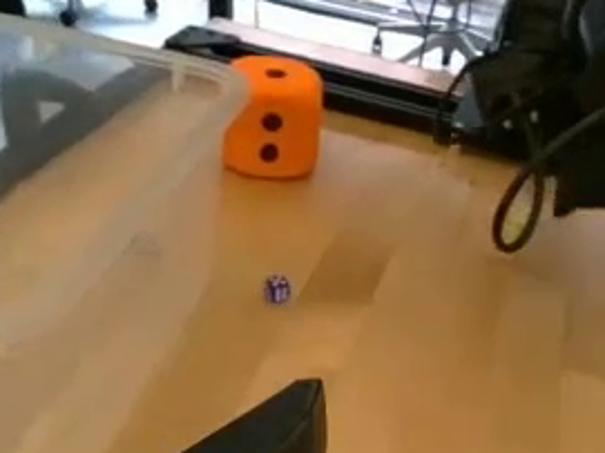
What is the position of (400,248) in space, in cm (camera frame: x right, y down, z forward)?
(8.4, 1.9, 60.5)

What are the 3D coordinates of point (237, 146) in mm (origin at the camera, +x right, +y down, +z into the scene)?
(-53, -69, 662)

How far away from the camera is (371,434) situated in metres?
0.431

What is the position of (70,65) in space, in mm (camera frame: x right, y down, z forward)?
(-151, -106, 523)

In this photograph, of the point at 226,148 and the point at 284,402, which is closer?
the point at 284,402

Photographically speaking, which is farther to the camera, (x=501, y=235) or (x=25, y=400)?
(x=501, y=235)

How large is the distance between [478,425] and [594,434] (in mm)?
80

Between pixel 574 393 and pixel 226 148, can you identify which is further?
pixel 226 148

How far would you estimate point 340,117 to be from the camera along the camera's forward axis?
80.4 cm

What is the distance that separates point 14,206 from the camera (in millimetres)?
588

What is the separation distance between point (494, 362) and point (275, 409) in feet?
1.412

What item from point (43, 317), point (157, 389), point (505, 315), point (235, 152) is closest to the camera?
point (43, 317)

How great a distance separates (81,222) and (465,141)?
412mm

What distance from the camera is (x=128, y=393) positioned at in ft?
1.423

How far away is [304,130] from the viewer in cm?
65.6

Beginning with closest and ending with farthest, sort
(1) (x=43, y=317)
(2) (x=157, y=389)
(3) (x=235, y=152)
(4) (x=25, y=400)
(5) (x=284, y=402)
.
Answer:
(5) (x=284, y=402) → (1) (x=43, y=317) → (4) (x=25, y=400) → (2) (x=157, y=389) → (3) (x=235, y=152)

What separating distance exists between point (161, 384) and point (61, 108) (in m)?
0.233

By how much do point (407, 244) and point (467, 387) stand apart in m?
0.168

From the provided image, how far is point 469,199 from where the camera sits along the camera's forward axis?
686 mm

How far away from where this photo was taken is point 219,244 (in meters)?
0.581

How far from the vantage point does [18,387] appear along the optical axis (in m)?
0.307

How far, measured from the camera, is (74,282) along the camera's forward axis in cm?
28.1

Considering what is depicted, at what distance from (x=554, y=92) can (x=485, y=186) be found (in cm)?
25.5
